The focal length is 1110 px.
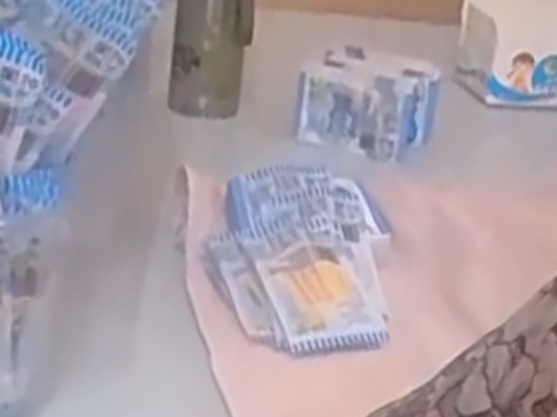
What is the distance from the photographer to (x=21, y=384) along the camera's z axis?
1.785 feet

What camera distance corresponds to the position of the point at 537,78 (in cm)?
117.3

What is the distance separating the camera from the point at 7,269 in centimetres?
51.3

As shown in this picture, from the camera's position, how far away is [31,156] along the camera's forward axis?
0.559 m

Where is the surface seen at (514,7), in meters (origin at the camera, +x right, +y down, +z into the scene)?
(0.253, -0.216, 1.175)

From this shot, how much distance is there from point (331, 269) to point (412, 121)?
0.338 m

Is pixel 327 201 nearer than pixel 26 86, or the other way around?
pixel 26 86

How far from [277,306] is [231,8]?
1.353ft

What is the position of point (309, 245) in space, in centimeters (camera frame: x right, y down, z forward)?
(2.0, 2.4, 71.3)

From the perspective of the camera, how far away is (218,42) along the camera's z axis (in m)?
1.017

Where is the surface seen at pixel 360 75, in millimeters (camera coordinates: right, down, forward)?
(74, -120, 993)

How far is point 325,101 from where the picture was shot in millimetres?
999

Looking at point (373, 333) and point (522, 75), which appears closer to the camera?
point (373, 333)

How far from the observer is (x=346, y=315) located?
66.6 cm

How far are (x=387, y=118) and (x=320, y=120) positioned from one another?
6.5 cm

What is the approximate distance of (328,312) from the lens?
66.3 centimetres

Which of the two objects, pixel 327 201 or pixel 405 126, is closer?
pixel 327 201

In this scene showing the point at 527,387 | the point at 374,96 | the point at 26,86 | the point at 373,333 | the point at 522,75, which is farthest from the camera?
the point at 522,75

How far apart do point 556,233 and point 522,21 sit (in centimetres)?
33.6

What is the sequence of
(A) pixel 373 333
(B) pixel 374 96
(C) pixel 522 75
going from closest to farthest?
(A) pixel 373 333, (B) pixel 374 96, (C) pixel 522 75

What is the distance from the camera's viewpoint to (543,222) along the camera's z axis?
3.006ft

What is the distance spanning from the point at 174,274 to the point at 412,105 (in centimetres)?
31.5

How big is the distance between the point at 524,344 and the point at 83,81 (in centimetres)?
35.9
